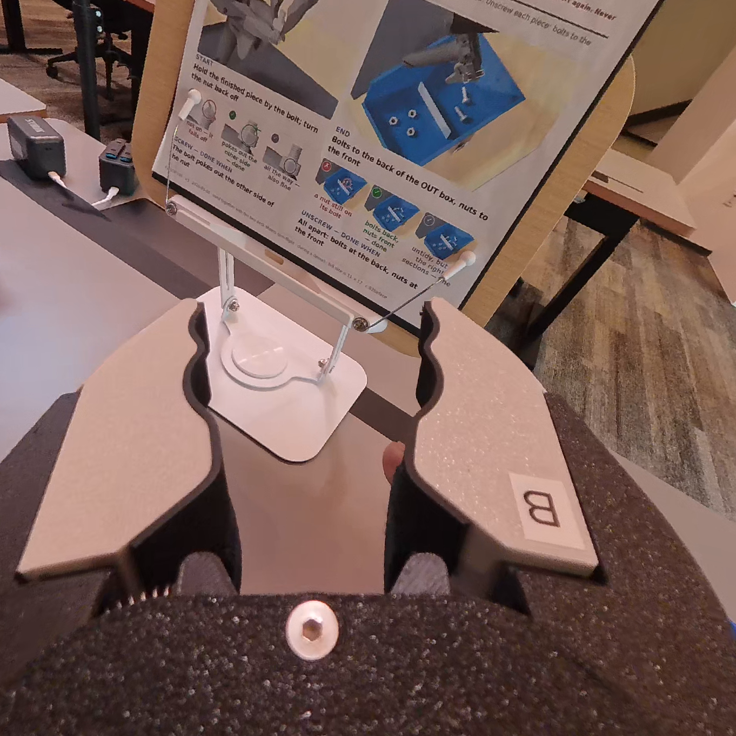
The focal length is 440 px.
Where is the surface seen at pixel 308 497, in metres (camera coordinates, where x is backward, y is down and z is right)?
(-0.399, 0.113, -0.058)

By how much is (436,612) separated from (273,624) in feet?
0.063

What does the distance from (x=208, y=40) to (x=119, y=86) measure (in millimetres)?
3003

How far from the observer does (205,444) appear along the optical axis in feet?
0.251

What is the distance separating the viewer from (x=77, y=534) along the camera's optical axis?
6.1 centimetres

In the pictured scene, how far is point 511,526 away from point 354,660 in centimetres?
3.1

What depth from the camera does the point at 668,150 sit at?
460.1 centimetres

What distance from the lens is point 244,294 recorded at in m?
0.535

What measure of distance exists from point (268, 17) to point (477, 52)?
5.82 inches

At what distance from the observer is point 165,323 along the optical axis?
105 millimetres

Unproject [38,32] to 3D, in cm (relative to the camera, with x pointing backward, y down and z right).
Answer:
(-262.6, -239.2, -235.1)

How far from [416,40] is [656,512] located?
29.4cm

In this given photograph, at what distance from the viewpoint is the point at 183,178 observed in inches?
13.44

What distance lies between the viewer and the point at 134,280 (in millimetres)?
487

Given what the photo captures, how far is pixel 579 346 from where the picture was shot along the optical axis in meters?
2.212

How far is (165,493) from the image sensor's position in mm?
68

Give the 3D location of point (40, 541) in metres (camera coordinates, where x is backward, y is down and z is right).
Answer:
(-0.060, 0.025, -0.048)
